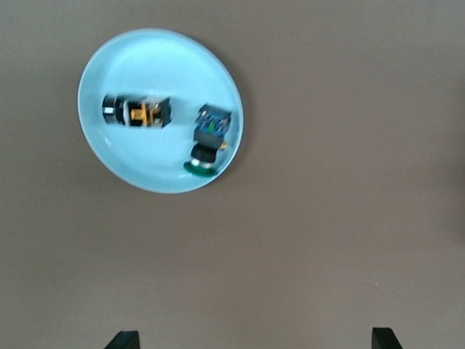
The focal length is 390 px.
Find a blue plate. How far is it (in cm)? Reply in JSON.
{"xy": [144, 62], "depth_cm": 42.8}
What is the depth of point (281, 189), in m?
0.49
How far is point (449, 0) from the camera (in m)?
0.40
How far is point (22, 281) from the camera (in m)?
0.56
